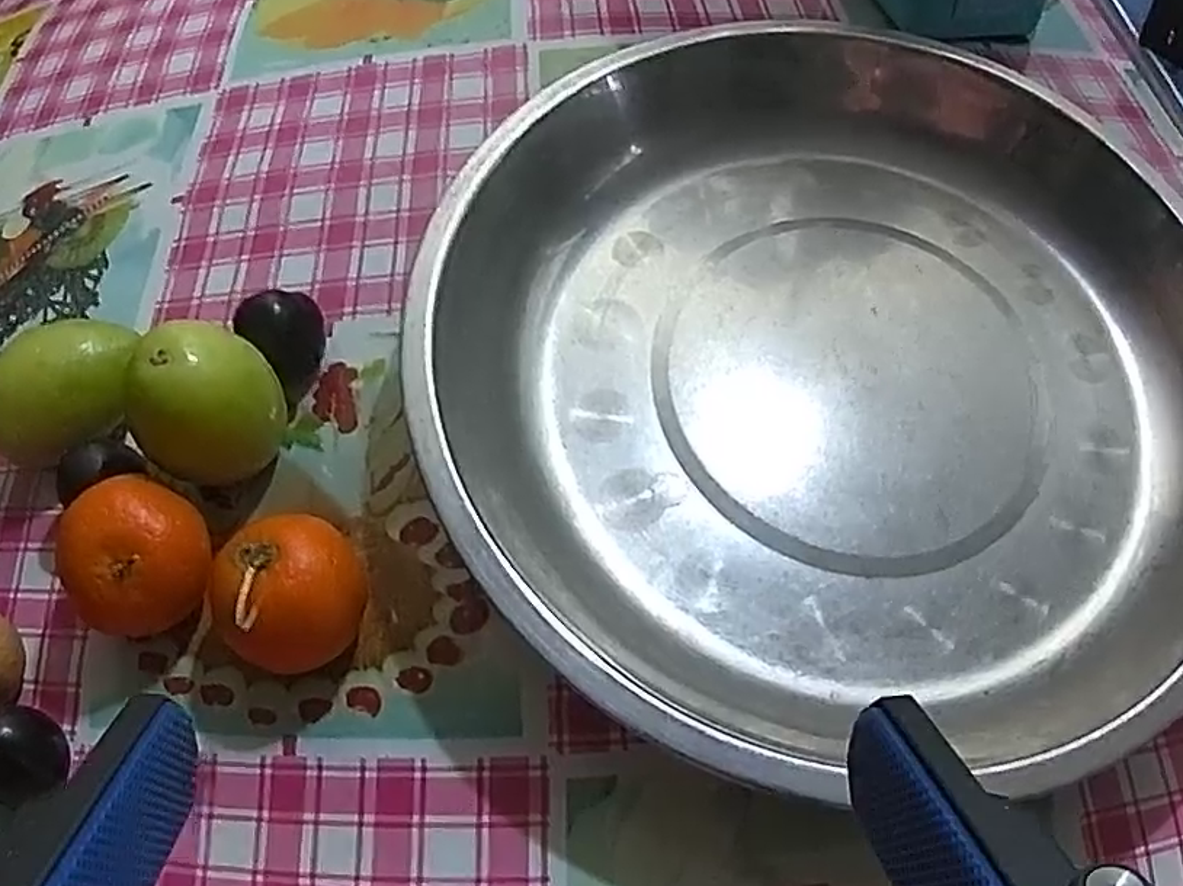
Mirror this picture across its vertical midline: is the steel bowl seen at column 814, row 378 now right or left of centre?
Left.
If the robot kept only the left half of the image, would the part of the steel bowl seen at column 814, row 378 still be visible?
No.
